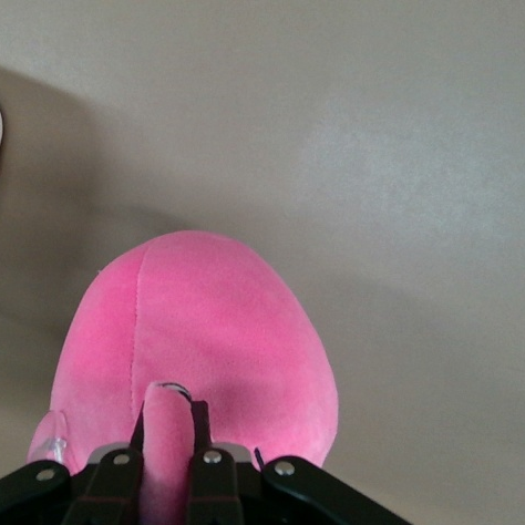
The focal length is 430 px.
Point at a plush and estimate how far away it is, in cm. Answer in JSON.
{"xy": [191, 310], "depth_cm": 18.8}
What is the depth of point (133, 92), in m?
0.411
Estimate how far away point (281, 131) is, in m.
0.390
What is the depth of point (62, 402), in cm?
18.1
